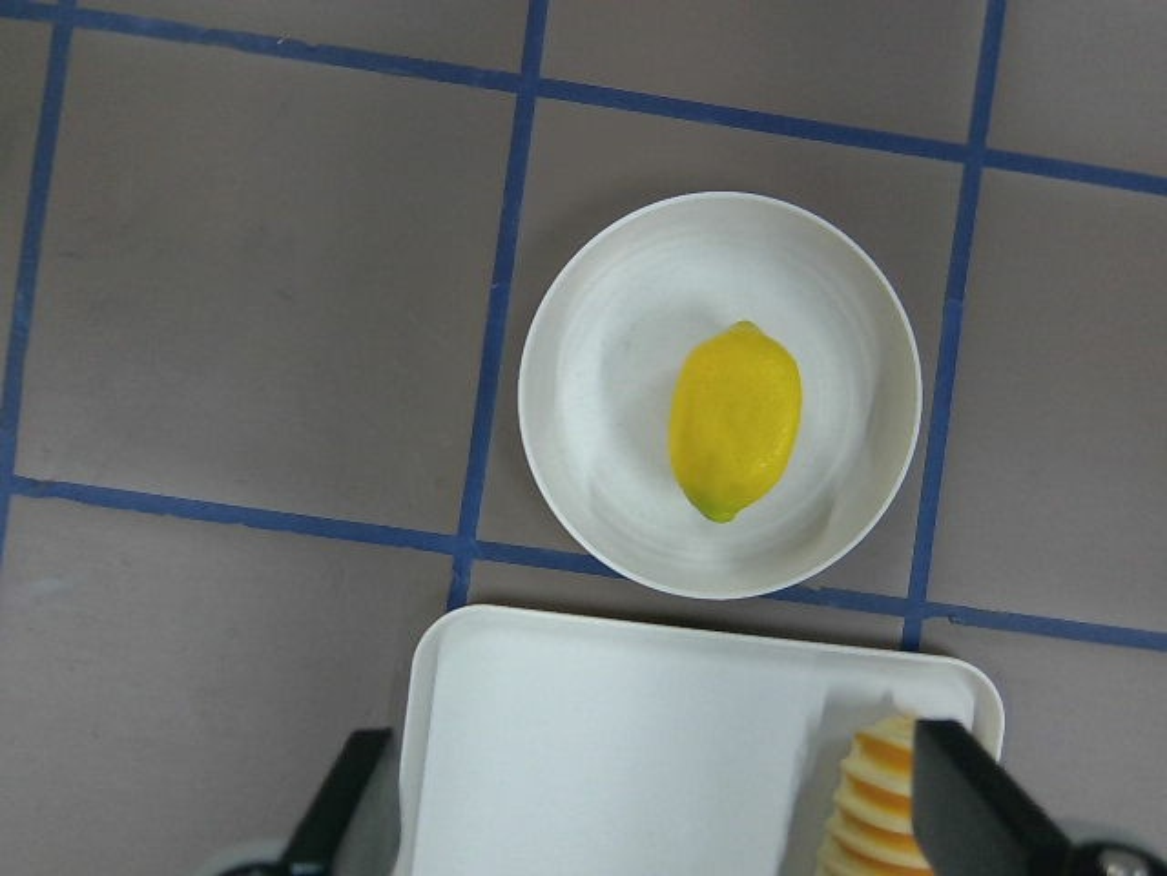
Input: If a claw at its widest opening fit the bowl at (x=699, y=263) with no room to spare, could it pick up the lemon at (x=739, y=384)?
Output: yes
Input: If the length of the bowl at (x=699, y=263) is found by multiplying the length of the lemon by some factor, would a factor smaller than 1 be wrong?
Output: yes
